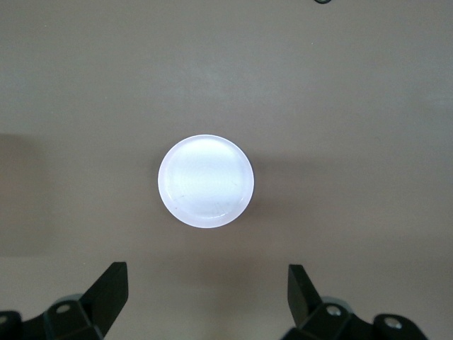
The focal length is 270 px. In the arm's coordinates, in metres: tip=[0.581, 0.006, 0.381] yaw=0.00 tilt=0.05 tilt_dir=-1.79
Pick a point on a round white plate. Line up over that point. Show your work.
Round white plate: at (206, 181)
Going straight down, the gripper lands at: (222, 170)
Error right in the picture ≈ -0.033 m
Error up in the picture ≈ -0.021 m
Picture right, in the arm's axes = (cos(yaw), sin(yaw)) = (cos(0.00), sin(0.00)) = (1.000, 0.000)
Picture up, in the arm's axes = (-sin(yaw), cos(yaw)) = (0.000, 1.000)
Move = error right · picture right + error up · picture up = -0.033 · (1.000, 0.000) + (-0.021) · (0.000, 1.000) = (-0.033, -0.021) m
Goal = tip + move = (0.581, 0.006) + (-0.033, -0.021) = (0.548, -0.015) m
Distance to move = √((-0.033)² + (-0.021)²) = 0.039 m
Lined up before the move (within 0.02 m)? 0.039 ≥ 0.02, so no
